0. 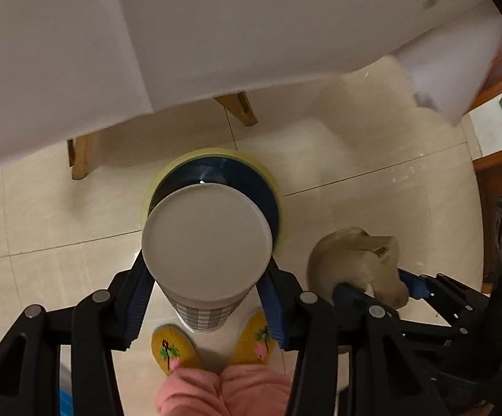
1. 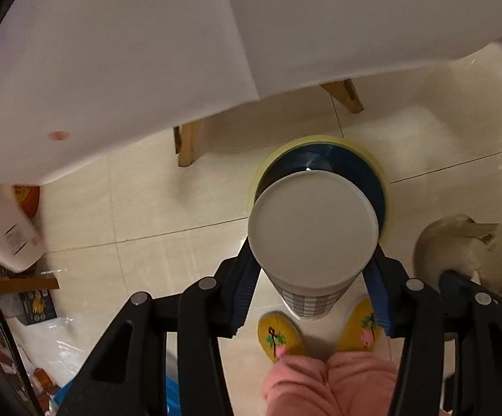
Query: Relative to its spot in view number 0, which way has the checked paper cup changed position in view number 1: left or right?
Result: right
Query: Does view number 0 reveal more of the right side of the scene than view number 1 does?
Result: yes
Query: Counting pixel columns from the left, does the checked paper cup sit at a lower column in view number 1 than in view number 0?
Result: no
